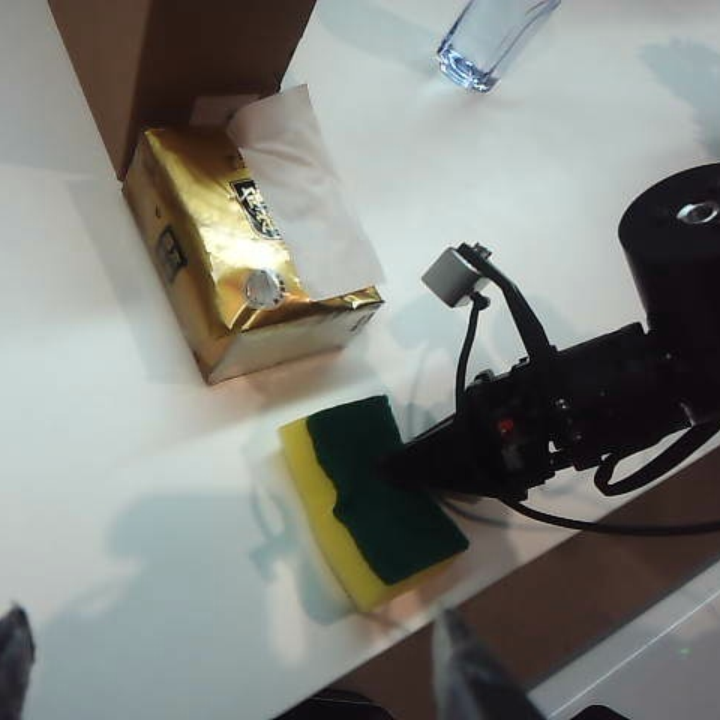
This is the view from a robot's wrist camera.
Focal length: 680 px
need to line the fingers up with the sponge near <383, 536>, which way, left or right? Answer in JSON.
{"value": "right"}
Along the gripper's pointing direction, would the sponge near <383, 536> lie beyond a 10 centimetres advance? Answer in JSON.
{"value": true}
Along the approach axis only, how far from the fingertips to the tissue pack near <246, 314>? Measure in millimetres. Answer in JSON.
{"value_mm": 248}
